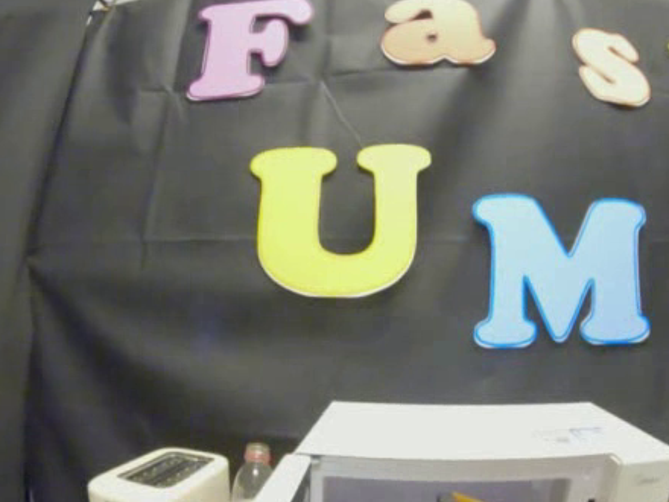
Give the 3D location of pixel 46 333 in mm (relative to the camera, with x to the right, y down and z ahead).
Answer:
(-630, 195, 916)

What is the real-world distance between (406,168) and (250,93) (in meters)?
0.416

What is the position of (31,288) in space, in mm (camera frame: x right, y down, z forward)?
(-691, 84, 954)

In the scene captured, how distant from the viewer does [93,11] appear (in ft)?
3.818

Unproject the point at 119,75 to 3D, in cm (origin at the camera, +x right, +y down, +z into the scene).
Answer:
(-54.9, -53.1, 110.4)

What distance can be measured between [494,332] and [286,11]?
997 millimetres

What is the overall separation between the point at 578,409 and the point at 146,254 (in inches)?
34.12

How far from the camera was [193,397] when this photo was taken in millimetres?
873

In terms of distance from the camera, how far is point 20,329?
0.895 m

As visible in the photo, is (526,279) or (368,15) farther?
(368,15)

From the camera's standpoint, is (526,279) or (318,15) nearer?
(526,279)

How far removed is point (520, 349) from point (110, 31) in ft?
4.484

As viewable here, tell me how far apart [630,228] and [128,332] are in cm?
105.8

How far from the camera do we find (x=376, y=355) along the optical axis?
868 mm

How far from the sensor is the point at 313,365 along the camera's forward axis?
2.858ft

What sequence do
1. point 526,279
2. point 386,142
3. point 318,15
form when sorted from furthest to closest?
point 318,15 → point 386,142 → point 526,279

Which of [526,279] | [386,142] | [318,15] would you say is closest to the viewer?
[526,279]

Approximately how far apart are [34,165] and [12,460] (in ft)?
2.504

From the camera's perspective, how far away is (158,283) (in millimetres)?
932

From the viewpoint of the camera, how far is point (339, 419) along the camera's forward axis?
647 millimetres

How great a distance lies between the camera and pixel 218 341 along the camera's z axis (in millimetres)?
894

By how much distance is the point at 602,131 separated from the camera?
0.933 meters

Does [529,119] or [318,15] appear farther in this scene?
[318,15]
